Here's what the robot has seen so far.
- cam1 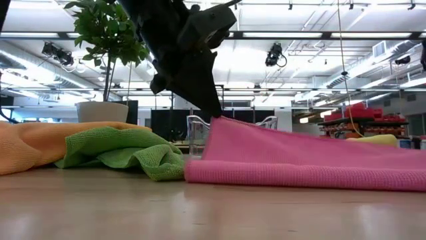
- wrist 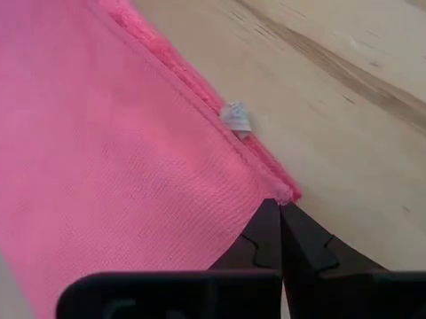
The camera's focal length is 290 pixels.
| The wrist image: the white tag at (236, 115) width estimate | 1.3 centimetres |
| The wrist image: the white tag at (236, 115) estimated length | 2.0 centimetres |
